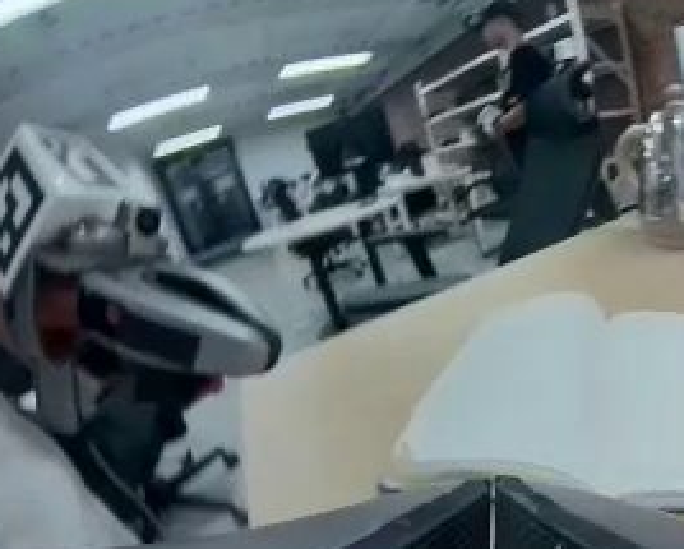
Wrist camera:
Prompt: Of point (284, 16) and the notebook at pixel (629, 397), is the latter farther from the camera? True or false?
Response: false

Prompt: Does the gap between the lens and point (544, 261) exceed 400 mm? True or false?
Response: true

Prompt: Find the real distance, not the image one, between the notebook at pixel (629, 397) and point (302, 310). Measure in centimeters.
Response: 328.7 cm

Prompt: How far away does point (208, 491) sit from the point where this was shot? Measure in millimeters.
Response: 1441 mm

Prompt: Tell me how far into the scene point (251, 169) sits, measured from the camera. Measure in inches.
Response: 230.2 in

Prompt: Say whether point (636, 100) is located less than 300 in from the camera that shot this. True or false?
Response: true

